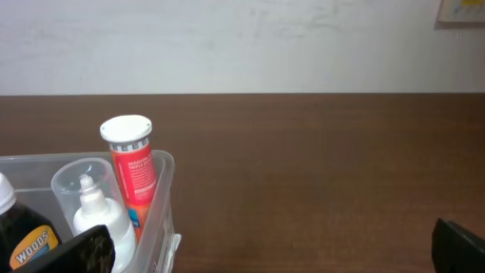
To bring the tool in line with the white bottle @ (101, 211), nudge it left.
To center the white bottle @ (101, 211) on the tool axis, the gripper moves 0.090 m left and 0.043 m down.
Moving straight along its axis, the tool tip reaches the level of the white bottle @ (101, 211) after 0.066 m.
